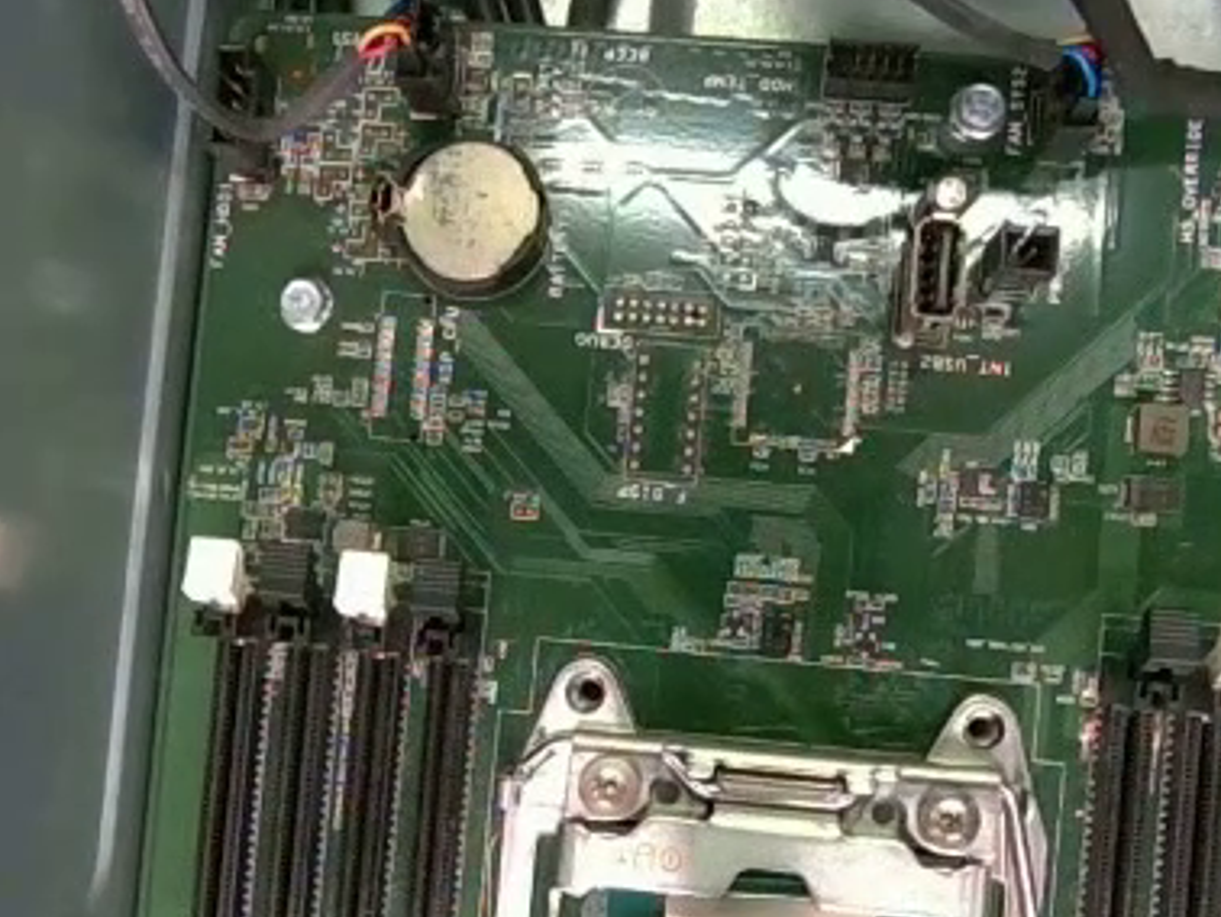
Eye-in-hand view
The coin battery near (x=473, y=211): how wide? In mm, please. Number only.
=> 22
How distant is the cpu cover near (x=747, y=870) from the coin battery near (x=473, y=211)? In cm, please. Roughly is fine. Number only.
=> 10
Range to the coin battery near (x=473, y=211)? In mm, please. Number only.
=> 180
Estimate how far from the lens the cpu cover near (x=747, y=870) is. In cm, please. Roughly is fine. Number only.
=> 17
